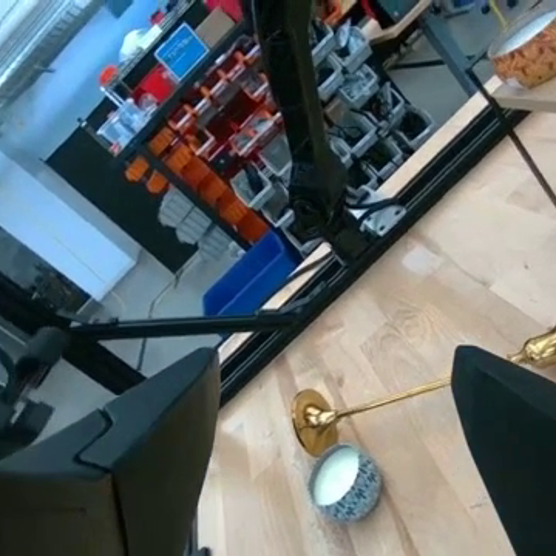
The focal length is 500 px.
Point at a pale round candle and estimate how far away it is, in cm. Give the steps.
Position in the image: (340, 465)
Edge pixels: (323, 505), (348, 448)
Size in the image = √((348 - 323)² + (505 - 448)²) = 62 px
Physical size ≈ 5.1 cm
Depth = focal length · physical size / size in the image = 500 · 5.1 / 62 = 41.1 cm
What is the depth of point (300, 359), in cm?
66.7
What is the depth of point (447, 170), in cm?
68.1
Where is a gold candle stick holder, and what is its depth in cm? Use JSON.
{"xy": [550, 348], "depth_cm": 36.6}
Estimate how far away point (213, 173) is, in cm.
246.2
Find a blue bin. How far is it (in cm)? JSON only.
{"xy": [255, 278], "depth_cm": 237.0}
